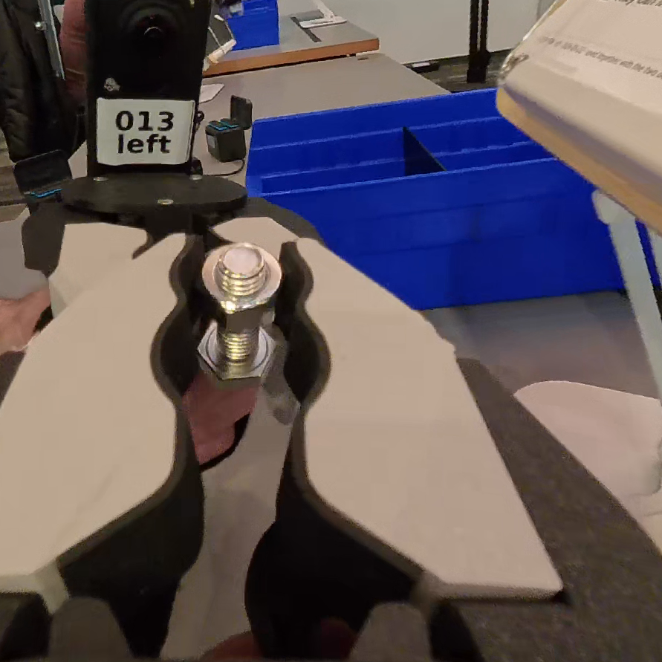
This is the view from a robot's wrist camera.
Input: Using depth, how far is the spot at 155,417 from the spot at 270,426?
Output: roughly 259 mm
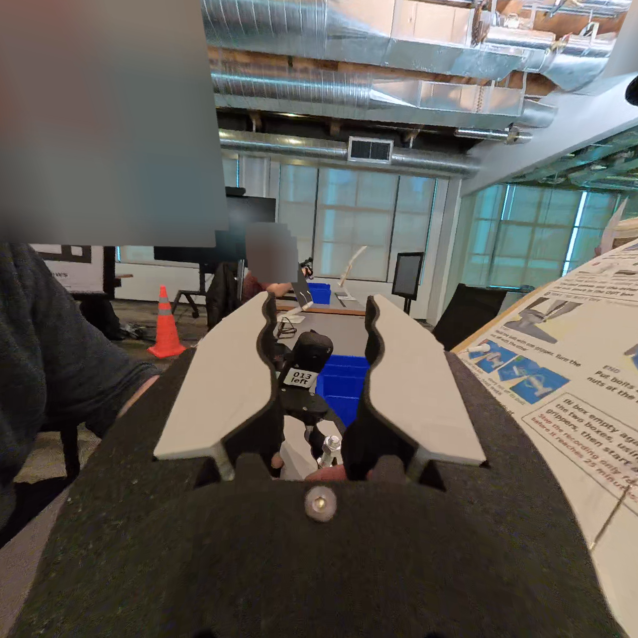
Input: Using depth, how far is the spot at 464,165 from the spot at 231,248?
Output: roughly 3856 mm
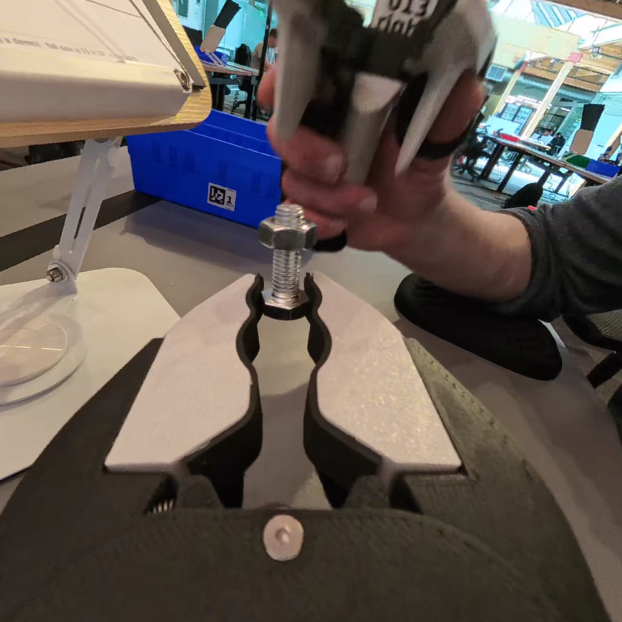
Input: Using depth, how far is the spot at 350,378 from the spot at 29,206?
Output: roughly 454 mm
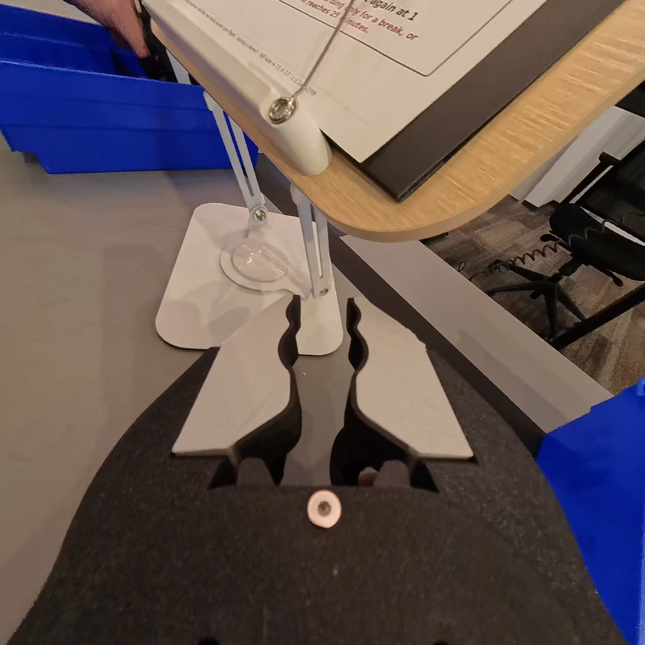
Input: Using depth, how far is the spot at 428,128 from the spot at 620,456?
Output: roughly 213 mm
